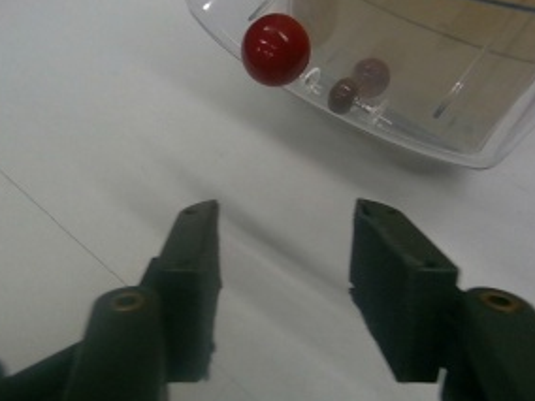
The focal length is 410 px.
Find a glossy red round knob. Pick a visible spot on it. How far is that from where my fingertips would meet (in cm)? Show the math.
Where the fingertips would meet: at (282, 234), depth: about 11.2 cm
Glossy red round knob: at (275, 49), depth: about 9.9 cm
Forward = object depth - fingertip depth = 9.9 - 11.2 = -1.3 cm
Right of the fingertips: about -0.2 cm
Down from the fingertips: about -4.6 cm
Straight-line distance = sqrt(forward^2 + right^2 + down^2) = sqrt((-1.3)^2 + (-0.2)^2 + (-4.6)^2) = 4.8 cm
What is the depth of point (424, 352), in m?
0.075
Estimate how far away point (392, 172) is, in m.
0.226
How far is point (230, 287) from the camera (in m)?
0.201
